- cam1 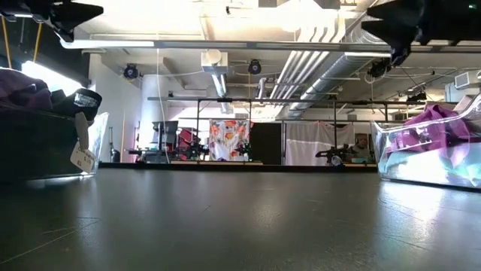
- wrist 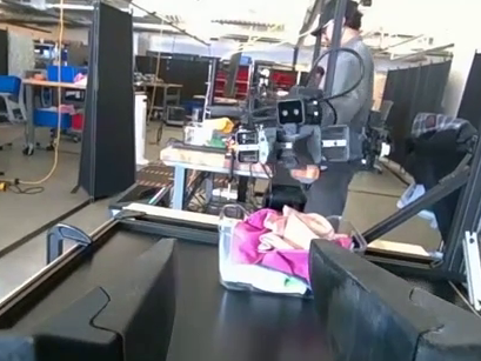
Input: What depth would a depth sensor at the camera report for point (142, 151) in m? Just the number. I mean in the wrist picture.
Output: 4.58
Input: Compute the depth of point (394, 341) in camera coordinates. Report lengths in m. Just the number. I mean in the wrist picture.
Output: 0.07
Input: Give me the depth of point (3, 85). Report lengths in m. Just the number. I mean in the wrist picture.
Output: 4.55
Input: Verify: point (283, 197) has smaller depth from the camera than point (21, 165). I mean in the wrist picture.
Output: Yes.
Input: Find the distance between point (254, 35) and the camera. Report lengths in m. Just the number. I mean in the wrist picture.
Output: 4.96
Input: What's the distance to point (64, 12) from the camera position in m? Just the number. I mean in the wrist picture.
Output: 4.81
